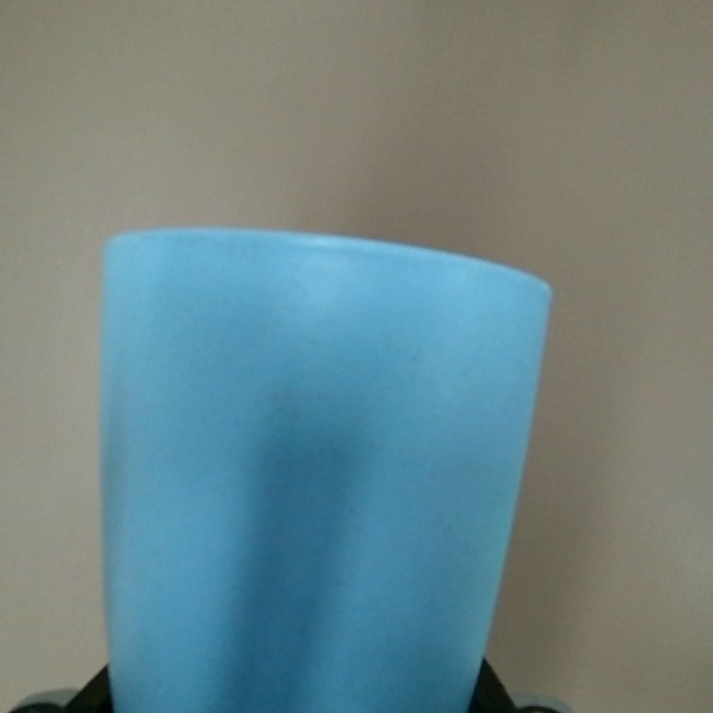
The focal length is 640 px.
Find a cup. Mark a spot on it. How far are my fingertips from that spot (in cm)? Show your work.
Where the fingertips would meet: pixel (306, 645), depth: about 16.4 cm
Cup: pixel (325, 512), depth: about 8.8 cm
Forward = object depth - fingertip depth = 8.8 - 16.4 = -7.6 cm
Right of the fingertips: about 0.7 cm
Down from the fingertips: about -4.7 cm
Total distance = sqrt(forward^2 + right^2 + down^2) = sqrt((-7.6)^2 + 0.7^2 + (-4.7)^2) = 9.0 cm
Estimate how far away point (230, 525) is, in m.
0.09
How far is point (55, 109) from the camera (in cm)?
41.4
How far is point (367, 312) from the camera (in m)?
0.08
